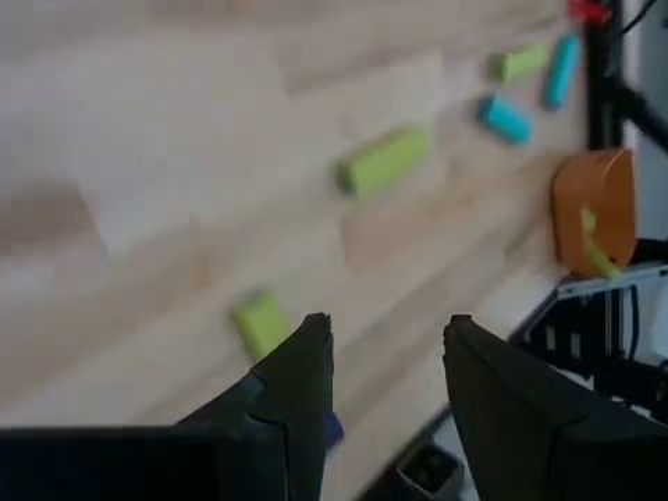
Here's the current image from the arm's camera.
Input: between the spot at (380, 35) and the spot at (92, 273) which is further from camera
Output: The spot at (380, 35).
Input: Looking at this photo, would you say the spot at (585, 34) is nearer to the camera than the spot at (251, 42)? (Y/N)
Output: N.
Input: Tell me how far into the scene the spot at (585, 205) sits, measured from the camera.
Output: Roughly 50.3 centimeters.
Input: The spot at (397, 441): less than 18 centimeters from camera? (Y/N)
Output: N.
Input: What's the camera depth reading for the spot at (441, 217)?
Output: Roughly 39.8 centimeters.
Input: The spot at (441, 217) to the spot at (251, 42), how far?
Output: Roughly 21.9 centimeters.
Input: how far is the spot at (397, 441) from the spot at (585, 34) in real life
Output: Roughly 50.5 centimeters.
